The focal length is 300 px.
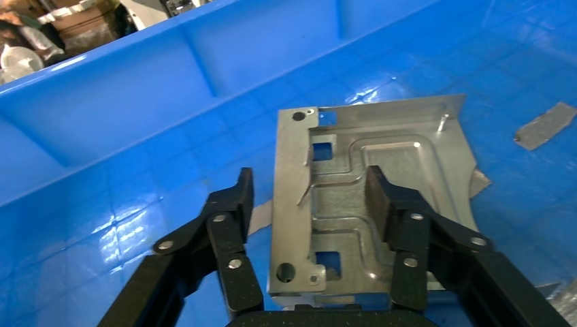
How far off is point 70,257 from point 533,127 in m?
0.407

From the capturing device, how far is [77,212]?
10.87 inches

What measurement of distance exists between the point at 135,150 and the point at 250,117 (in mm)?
129

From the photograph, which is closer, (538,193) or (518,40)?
(538,193)

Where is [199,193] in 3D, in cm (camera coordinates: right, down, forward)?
(-8.1, 2.3, 26.4)

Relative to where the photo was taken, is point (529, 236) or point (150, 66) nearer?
point (529, 236)

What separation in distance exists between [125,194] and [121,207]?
0.047 feet

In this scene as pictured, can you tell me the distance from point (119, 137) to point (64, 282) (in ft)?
0.471

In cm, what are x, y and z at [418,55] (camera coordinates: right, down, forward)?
(14.4, -12.5, 32.9)

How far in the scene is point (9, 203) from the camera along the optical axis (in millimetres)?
300

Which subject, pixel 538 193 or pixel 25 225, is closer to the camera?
pixel 538 193

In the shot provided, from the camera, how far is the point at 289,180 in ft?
0.617

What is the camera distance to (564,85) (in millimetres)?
269

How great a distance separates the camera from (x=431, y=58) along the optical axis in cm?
32.3

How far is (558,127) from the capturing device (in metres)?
0.244

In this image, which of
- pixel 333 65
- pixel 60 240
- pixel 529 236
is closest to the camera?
pixel 529 236

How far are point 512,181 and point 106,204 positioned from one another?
1.135 feet

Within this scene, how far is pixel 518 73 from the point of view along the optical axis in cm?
28.7

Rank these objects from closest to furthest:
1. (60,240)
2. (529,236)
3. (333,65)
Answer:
(529,236), (60,240), (333,65)

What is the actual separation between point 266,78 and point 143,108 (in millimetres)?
135

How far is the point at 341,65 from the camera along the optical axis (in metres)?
0.342

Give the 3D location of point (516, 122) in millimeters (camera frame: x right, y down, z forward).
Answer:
(197, -39, 254)

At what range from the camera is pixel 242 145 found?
290 mm
